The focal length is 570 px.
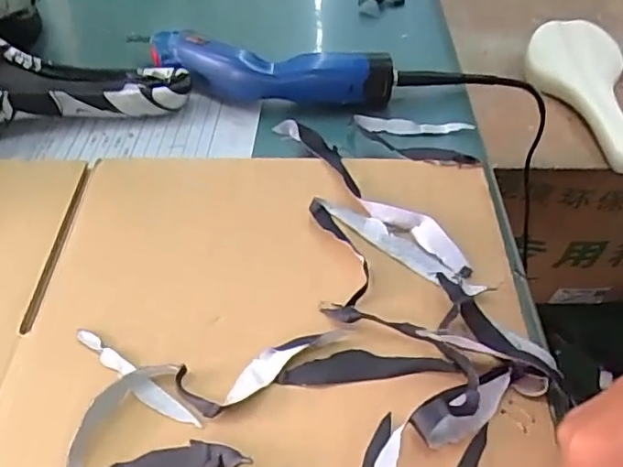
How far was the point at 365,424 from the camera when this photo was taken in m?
0.298

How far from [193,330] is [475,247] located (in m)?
0.187

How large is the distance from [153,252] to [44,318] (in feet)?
0.243

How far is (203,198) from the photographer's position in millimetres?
401

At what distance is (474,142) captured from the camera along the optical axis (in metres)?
0.465

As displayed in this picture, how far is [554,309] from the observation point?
1.202 metres

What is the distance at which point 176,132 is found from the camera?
0.480 m

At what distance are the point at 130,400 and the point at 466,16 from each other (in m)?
0.897

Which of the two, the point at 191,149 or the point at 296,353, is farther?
the point at 191,149

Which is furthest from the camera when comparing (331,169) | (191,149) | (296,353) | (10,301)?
(191,149)

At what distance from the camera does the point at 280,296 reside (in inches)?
13.93

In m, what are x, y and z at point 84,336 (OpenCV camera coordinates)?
(-0.130, 0.059, 0.329)

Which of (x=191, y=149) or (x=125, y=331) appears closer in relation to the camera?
(x=125, y=331)

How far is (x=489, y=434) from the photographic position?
0.971 ft

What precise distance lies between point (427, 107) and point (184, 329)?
0.978 ft

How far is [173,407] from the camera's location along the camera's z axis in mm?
302

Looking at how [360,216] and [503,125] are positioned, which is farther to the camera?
[503,125]

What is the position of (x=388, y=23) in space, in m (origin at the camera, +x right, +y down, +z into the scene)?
(0.092, -0.253, 0.691)

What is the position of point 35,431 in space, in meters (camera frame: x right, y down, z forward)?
(-0.142, 0.102, 0.294)

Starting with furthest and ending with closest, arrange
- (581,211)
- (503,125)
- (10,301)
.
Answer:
(581,211)
(503,125)
(10,301)

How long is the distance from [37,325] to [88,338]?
0.035 m

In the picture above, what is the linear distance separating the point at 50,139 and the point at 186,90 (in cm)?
11.9

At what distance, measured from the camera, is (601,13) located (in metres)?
1.048
